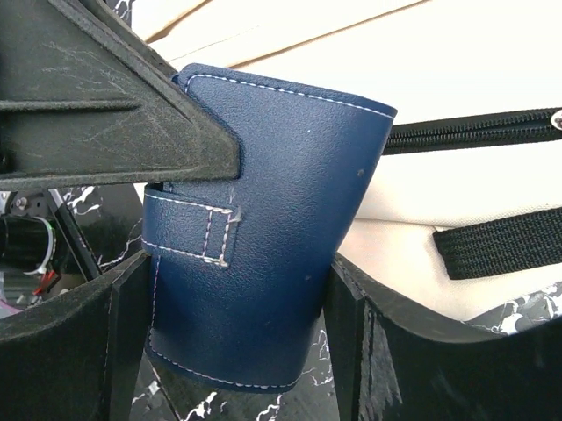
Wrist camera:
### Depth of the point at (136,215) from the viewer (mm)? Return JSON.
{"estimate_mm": 374}

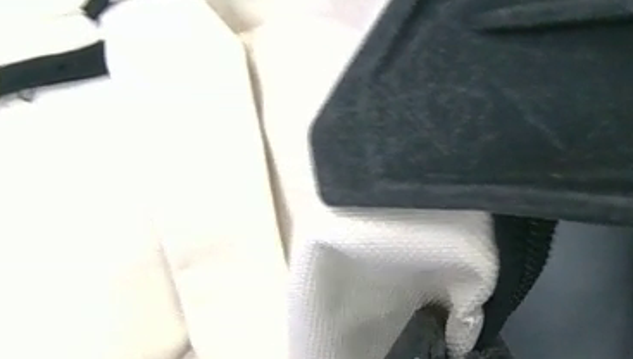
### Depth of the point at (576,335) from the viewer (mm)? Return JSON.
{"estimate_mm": 275}

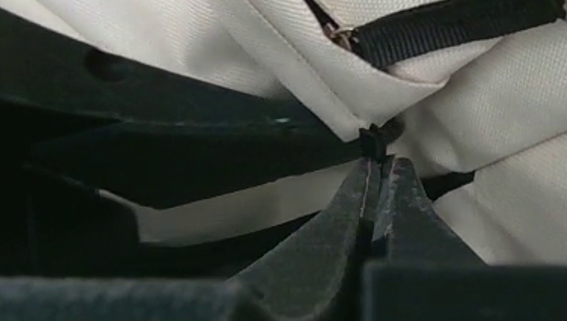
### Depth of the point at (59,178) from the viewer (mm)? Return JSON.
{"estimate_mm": 162}

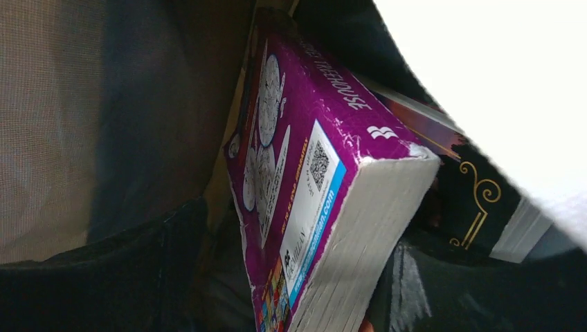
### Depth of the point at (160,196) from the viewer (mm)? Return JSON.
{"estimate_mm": 184}

